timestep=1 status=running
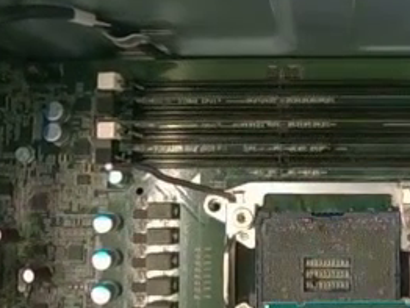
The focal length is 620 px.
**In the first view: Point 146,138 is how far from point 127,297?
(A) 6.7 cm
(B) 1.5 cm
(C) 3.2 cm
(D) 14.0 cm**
(A)

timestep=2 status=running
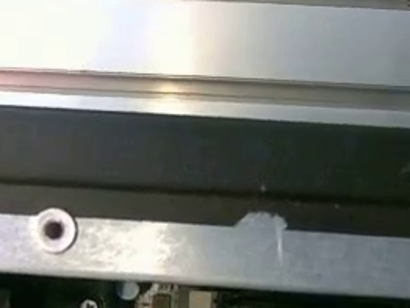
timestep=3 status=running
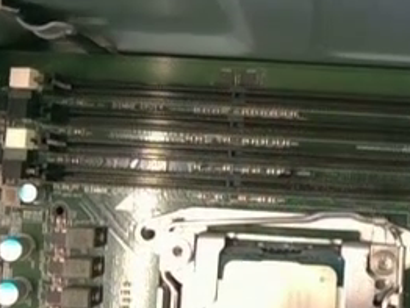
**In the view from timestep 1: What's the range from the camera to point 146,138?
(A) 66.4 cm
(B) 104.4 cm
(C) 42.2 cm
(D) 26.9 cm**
(D)

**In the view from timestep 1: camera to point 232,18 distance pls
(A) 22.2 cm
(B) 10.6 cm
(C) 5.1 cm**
(A)

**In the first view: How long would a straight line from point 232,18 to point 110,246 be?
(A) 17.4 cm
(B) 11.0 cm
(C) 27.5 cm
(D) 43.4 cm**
(B)

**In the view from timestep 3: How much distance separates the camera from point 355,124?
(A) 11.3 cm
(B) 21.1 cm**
(B)

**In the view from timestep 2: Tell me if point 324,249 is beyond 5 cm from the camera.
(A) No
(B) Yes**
(B)

